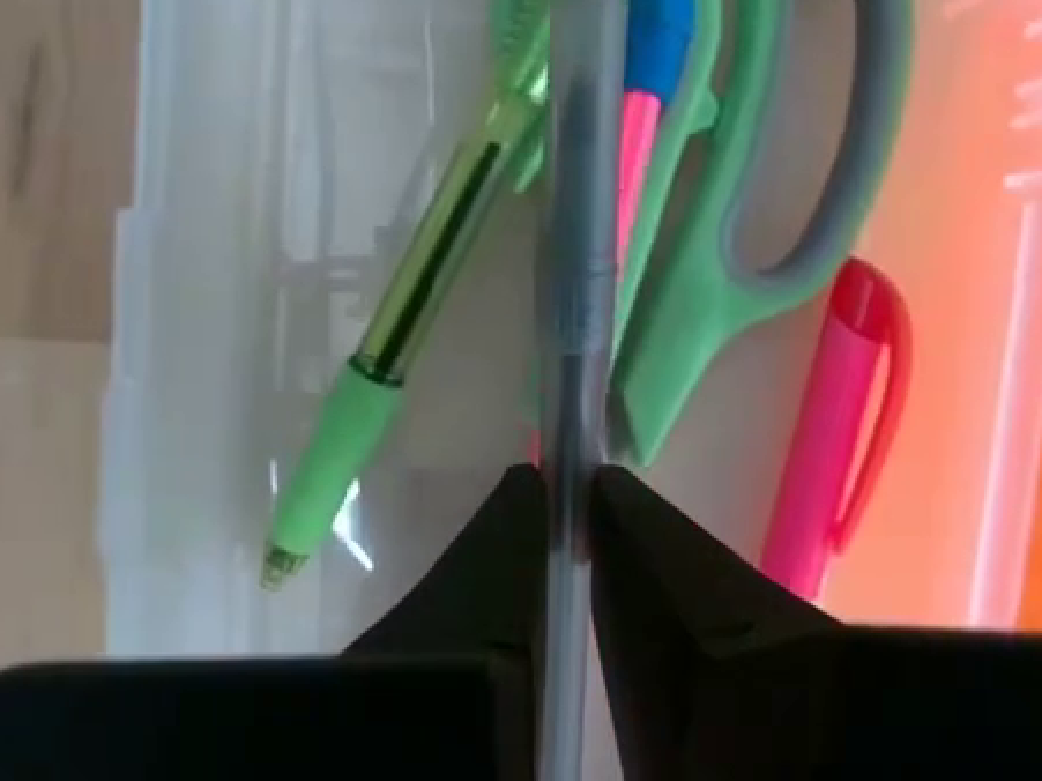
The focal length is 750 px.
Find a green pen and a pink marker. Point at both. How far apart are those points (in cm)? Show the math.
Green pen: at (407, 320), depth: about 12.3 cm
Pink marker: at (842, 412), depth: about 13.2 cm
Difference across the image: about 7.8 cm
Depth difference = 13.2 - 12.3 = 0.9 cm
Total distance = sqrt(difference across the image^2 + depth difference^2) = sqrt(7.8^2 + 0.9^2) = 7.9 cm
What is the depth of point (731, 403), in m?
0.140
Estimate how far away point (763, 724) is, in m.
0.049
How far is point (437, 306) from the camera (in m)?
0.125
